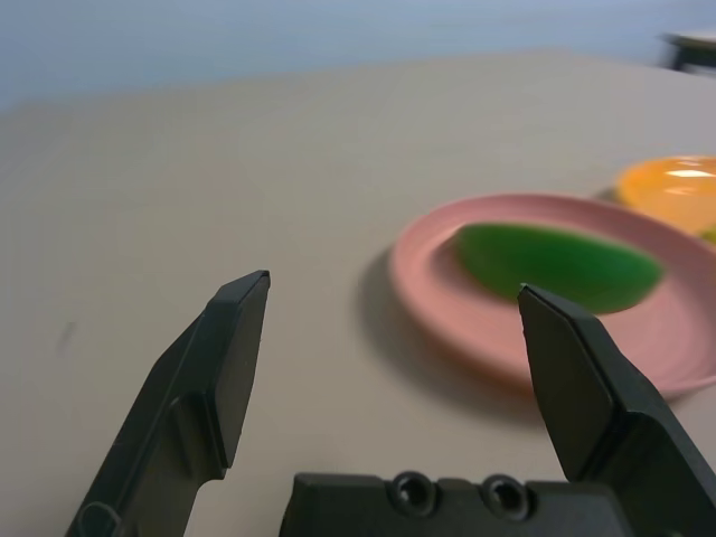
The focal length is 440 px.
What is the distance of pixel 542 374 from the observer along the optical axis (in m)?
0.11

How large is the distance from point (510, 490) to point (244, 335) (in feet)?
0.21

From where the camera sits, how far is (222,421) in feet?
0.28

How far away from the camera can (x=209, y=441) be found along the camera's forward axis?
8.7 centimetres

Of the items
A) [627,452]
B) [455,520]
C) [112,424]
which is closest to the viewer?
[455,520]

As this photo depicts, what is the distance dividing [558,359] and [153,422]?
86 millimetres

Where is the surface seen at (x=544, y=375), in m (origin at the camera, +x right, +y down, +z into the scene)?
(0.046, 0.026, 0.109)

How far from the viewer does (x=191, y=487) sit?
0.09 meters

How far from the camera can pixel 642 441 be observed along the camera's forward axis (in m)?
0.08

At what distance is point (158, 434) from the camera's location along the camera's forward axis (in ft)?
0.24

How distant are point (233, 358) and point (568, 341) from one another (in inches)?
2.91

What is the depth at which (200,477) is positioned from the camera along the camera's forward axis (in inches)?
3.50

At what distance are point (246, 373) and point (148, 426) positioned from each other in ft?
0.11

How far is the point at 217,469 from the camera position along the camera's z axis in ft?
0.30

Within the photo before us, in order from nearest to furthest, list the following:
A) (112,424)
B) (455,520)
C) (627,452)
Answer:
(455,520) < (627,452) < (112,424)

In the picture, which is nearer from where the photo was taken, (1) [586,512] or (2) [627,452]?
(1) [586,512]

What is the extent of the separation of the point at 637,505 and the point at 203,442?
82mm

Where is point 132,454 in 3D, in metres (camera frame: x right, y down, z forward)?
(-0.035, 0.029, 0.068)

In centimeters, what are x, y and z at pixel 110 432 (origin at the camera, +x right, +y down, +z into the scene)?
(-11.8, 7.7, 20.9)

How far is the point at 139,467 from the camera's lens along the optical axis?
6.7 cm

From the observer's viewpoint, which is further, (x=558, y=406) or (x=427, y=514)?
(x=558, y=406)
